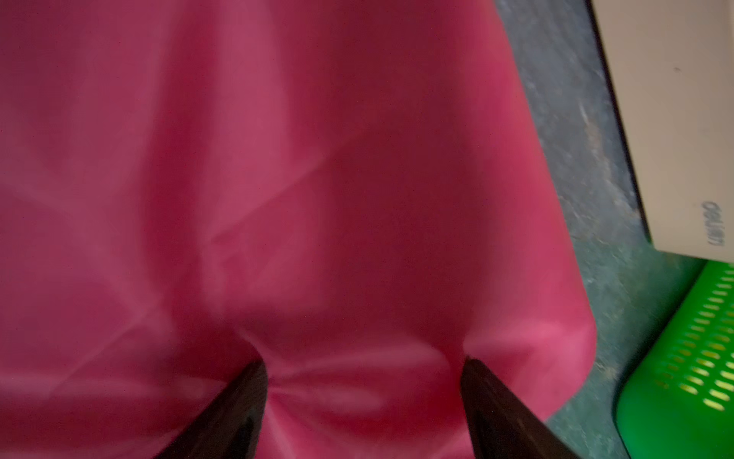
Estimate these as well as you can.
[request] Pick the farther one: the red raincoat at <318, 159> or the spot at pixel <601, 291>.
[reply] I'd go with the spot at pixel <601, 291>.
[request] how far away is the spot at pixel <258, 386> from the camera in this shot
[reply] Somewhere near 0.088 metres.
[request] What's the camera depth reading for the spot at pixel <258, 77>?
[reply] I'd say 0.084 metres.
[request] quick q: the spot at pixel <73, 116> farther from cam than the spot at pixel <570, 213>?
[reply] No.
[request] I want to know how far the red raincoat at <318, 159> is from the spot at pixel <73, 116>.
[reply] About 0.068 metres.
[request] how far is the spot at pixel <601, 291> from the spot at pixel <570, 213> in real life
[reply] Roughly 0.067 metres.
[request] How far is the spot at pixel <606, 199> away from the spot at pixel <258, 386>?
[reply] About 0.220 metres.
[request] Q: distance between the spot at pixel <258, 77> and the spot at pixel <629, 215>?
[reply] Best guess: 0.240 metres.
